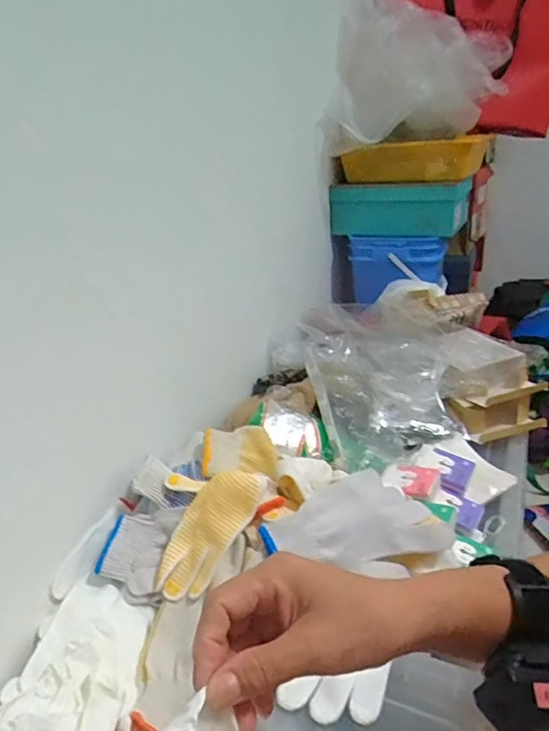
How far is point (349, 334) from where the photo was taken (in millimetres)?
969

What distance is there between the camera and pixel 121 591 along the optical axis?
0.616 meters

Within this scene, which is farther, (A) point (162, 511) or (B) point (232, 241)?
(B) point (232, 241)

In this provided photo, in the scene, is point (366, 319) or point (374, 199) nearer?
point (366, 319)

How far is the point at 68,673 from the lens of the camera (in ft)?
1.719

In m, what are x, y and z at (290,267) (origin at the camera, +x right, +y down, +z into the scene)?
(0.042, -0.260, 1.442)

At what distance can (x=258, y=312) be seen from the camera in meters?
1.458

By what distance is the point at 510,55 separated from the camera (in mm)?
1214

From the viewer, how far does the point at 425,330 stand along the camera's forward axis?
40.13 inches

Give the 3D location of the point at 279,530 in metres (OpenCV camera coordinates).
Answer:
(0.005, 0.177, 0.576)

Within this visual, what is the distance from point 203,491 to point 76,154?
4.086 feet

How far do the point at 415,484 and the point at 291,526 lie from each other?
0.698 ft

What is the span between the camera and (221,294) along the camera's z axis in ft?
4.782

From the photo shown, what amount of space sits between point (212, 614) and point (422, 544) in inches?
14.54

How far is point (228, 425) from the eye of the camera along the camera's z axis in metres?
0.862

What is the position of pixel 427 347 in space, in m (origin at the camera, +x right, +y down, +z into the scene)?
(0.256, -0.029, 0.901)

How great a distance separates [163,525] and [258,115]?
117.6 centimetres

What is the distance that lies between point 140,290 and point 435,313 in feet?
2.448

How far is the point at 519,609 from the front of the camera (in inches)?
12.80

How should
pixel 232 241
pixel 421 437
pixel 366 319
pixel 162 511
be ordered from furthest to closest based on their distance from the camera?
pixel 232 241
pixel 366 319
pixel 421 437
pixel 162 511

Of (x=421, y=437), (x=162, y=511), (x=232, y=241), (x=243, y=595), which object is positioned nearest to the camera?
(x=243, y=595)

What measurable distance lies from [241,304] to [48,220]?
51.7cm

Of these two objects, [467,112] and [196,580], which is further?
[467,112]
